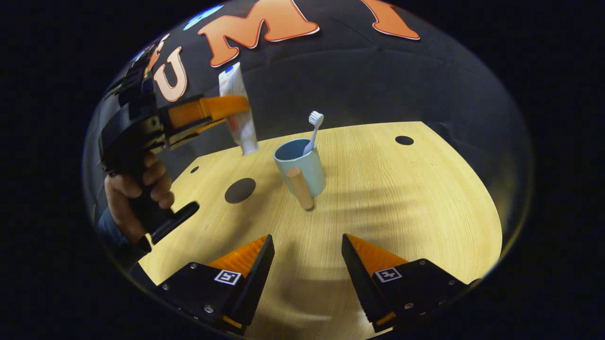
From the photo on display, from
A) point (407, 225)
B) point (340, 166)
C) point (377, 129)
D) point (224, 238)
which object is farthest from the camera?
point (377, 129)

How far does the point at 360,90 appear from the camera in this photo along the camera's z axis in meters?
0.369

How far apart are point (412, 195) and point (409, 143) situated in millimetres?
195

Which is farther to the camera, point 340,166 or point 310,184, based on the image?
point 340,166

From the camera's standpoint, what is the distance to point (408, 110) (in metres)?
0.379

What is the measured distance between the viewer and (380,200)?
234 mm

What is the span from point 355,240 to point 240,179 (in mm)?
363

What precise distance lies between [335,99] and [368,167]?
267 millimetres

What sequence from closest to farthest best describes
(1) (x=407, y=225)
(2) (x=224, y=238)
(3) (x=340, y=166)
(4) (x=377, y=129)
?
(1) (x=407, y=225)
(2) (x=224, y=238)
(3) (x=340, y=166)
(4) (x=377, y=129)

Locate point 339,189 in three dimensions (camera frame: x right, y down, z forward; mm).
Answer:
(68, 34, 283)

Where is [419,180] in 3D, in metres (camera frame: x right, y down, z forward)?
(0.228, 0.015, 0.234)

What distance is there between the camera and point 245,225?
0.272m

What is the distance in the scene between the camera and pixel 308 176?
0.250 meters

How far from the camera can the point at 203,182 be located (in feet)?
1.507

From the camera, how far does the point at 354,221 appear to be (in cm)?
22.0

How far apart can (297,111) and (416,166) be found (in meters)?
0.392

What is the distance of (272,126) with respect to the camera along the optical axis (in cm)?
51.1

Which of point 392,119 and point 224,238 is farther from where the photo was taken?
point 392,119

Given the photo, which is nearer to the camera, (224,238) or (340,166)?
(224,238)

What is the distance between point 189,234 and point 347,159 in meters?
0.466

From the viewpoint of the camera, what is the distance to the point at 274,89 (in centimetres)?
39.6

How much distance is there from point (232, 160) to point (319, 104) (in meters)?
0.379

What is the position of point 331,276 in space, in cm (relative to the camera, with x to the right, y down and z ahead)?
(3.7, 15.9, 15.8)
